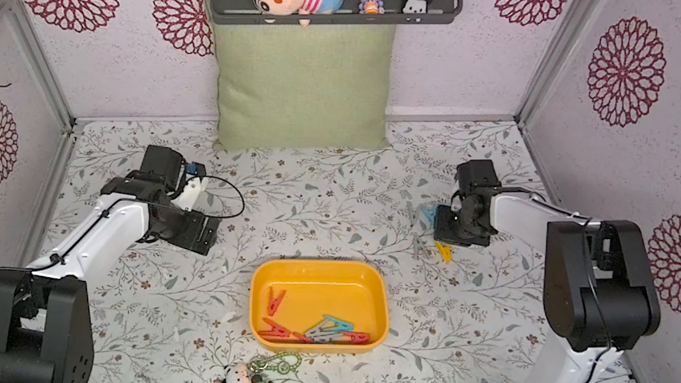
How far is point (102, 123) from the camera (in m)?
1.239
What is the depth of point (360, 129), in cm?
110.0
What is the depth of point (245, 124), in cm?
110.2
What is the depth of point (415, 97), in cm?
125.6
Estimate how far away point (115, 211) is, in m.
0.603
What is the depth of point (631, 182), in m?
0.932
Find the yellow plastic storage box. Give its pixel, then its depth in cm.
(356, 291), 93.5 cm
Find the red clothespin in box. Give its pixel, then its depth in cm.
(274, 302), 91.9 cm
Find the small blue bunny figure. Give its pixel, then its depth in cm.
(371, 3), 91.5 cm
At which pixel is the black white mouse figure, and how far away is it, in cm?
(410, 4), 93.6 cm
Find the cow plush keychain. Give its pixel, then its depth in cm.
(235, 380), 81.5 cm
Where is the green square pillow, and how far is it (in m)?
(280, 86), 1.034 m
